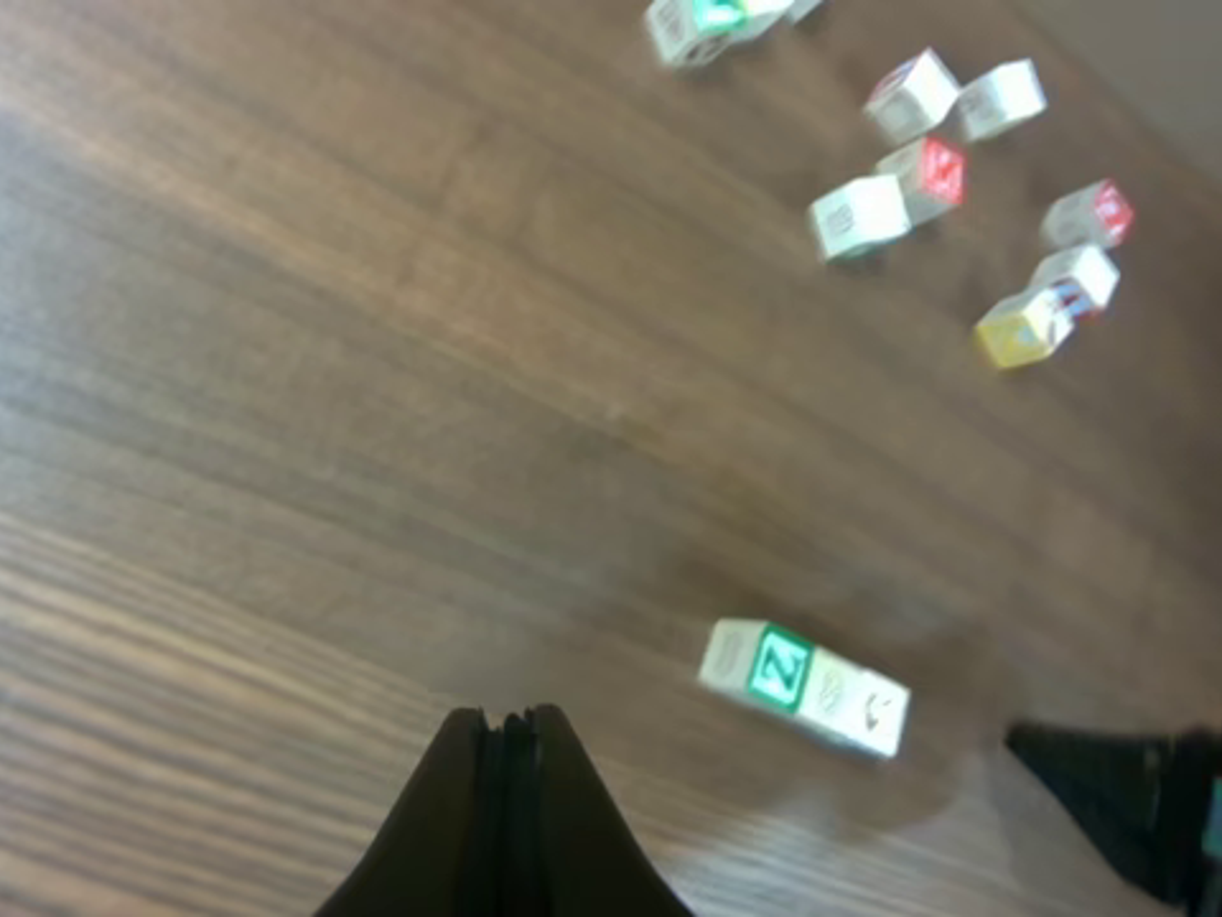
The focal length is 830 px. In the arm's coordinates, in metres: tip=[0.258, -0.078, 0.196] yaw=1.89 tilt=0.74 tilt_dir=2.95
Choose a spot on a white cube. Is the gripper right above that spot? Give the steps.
White cube: at (912, 98)
Spot straight below the gripper: (256, 654)
Error right in the picture: about 0.303 m
Error up in the picture: about 0.278 m
Picture right, in the arm's axes = (cos(yaw), sin(yaw)) = (cos(1.89), sin(1.89)) = (-0.314, 0.949)
Picture up, in the arm's axes = (-sin(yaw), cos(yaw)) = (-0.949, -0.314)
Move = error right * picture right + error up * picture up = 0.303 * (-0.314, 0.949) + 0.278 * (-0.949, -0.314) = (-0.359, 0.200) m
Target = tip + move = (0.258, -0.078) + (-0.359, 0.200) = (-0.101, 0.122) m
Length of the move = sqrt((-0.359)^2 + 0.200^2) = 0.411 m
Lined up (within 0.02 m)? 0.411 >= 0.02, so no
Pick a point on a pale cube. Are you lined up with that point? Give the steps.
Pale cube: at (856, 217)
Spot straight below the gripper: (256, 654)
Error right in the picture: about 0.260 m
Error up in the picture: about 0.203 m
Picture right, in the arm's axes = (cos(yaw), sin(yaw)) = (cos(1.89), sin(1.89)) = (-0.314, 0.949)
Picture up, in the arm's axes = (-sin(yaw), cos(yaw)) = (-0.949, -0.314)
Move = error right * picture right + error up * picture up = 0.260 * (-0.314, 0.949) + 0.203 * (-0.949, -0.314) = (-0.274, 0.183) m
Target = tip + move = (0.258, -0.078) + (-0.274, 0.183) = (-0.016, 0.105) m
Length of the move = sqrt((-0.274)^2 + 0.183^2) = 0.329 m
Lined up (within 0.02 m)? 0.329 >= 0.02, so no
